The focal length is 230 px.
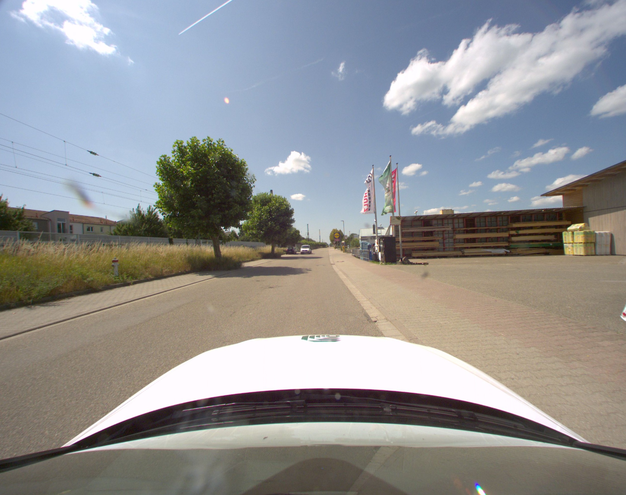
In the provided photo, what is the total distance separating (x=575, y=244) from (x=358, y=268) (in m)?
29.3

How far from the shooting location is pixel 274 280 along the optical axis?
1097 centimetres

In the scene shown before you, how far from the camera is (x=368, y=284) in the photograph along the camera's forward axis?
9071mm

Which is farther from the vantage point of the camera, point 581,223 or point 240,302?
point 581,223

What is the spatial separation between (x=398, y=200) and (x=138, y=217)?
138ft

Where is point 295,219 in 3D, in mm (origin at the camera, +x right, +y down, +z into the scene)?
(-3392, -4005, 35467)

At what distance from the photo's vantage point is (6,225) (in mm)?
22587

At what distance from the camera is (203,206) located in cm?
1457

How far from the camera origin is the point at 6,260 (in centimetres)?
815

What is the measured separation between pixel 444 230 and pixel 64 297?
37.0 metres

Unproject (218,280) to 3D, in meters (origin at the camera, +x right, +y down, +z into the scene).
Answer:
(-4.73, 1.65, 11.27)

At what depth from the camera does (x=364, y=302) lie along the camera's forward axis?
6424 millimetres

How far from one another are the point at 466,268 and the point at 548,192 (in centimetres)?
2998

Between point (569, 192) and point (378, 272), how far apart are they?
35182 millimetres

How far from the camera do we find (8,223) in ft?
77.1

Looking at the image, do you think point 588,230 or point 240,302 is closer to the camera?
point 240,302

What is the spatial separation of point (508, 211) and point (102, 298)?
3861cm

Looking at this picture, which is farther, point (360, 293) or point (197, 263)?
point (197, 263)

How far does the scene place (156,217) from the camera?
42060 mm

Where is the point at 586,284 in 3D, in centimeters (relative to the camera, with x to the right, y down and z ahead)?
(875, 123, 762)

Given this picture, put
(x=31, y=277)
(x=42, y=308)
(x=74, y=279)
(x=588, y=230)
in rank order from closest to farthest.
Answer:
(x=42, y=308) → (x=31, y=277) → (x=74, y=279) → (x=588, y=230)

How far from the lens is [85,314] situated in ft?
18.4

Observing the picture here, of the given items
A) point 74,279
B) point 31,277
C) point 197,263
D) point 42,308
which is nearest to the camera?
point 42,308
